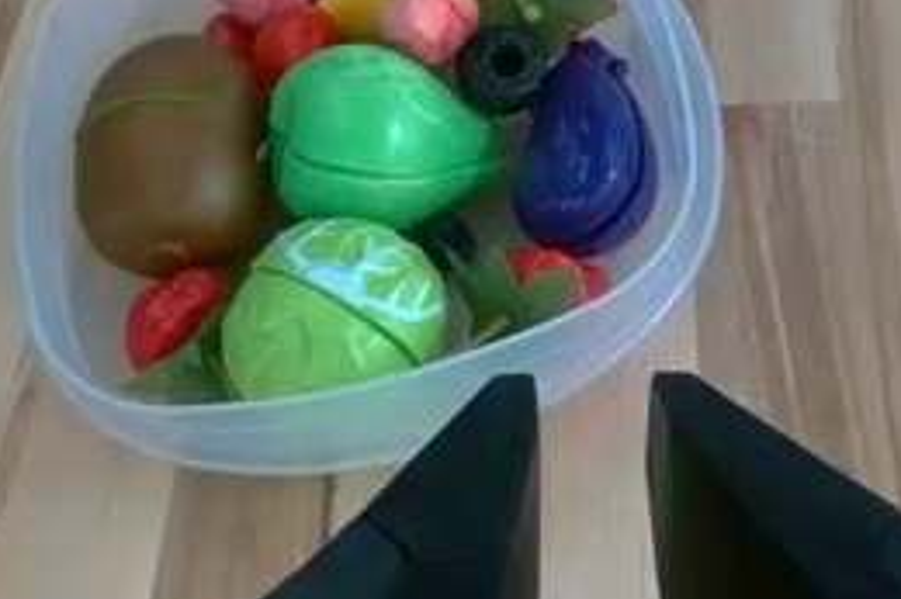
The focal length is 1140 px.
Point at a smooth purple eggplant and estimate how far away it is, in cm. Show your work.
Pixel: (583, 192)
Endpoints: (566, 252), (623, 59)
Span in the image = sqrt((623 - 566)^2 + (252 - 59)^2) = 201 px
Real span ≈ 5.3 cm
Depth = focal length * real span / span in the image = 1140 * 5.3 / 201 = 30.1 cm
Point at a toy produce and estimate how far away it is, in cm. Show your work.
Pixel: (334, 323)
Endpoints: (222, 321), (440, 285)
Span in the image = sqrt((440 - 222)^2 + (321 - 285)^2) = 221 px
Real span ≈ 5.2 cm
Depth = focal length * real span / span in the image = 1140 * 5.2 / 221 = 26.8 cm
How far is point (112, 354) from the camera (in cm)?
30.6
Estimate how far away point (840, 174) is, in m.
0.30
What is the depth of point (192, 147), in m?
0.28
